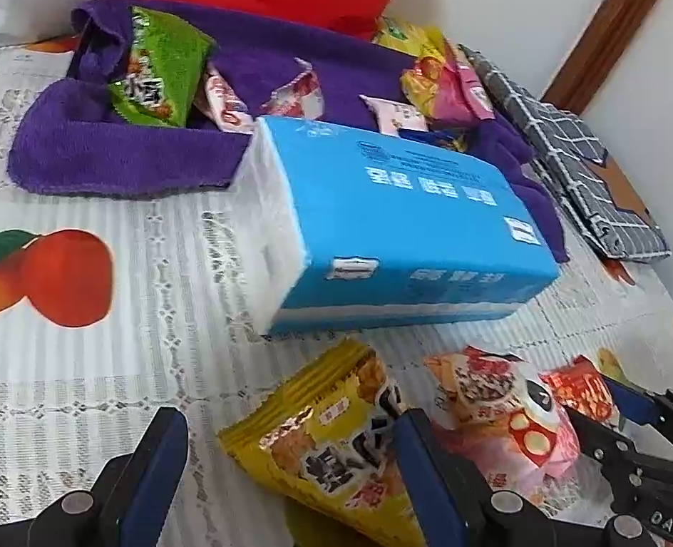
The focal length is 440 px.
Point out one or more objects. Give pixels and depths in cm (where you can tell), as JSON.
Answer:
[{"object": "purple towel", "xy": [128, 144], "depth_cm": 17.8}, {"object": "yellow snack packet", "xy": [335, 451]}, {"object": "blue tissue pack", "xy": [398, 231], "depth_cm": 16.8}]

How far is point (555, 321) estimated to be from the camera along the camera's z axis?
28.6cm

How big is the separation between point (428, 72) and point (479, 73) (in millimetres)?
197

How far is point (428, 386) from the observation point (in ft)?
0.67

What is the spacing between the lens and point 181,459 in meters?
0.10

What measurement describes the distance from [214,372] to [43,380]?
6.7 cm

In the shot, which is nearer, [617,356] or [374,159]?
[374,159]

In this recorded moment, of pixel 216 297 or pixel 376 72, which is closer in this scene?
pixel 216 297

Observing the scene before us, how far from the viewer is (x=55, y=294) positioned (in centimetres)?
15.3

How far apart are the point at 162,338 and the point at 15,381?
0.204 ft

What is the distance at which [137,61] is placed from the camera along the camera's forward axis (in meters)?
0.21

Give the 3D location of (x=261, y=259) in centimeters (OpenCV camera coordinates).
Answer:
(-3.1, -0.6, 17.9)

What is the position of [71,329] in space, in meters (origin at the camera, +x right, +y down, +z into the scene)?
(-0.103, 0.021, 0.148)

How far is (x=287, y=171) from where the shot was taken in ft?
0.54

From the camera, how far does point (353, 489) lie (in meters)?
0.12

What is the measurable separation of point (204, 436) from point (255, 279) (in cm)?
6.9

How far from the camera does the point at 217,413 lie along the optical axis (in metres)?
0.15

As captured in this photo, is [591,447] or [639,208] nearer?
[591,447]
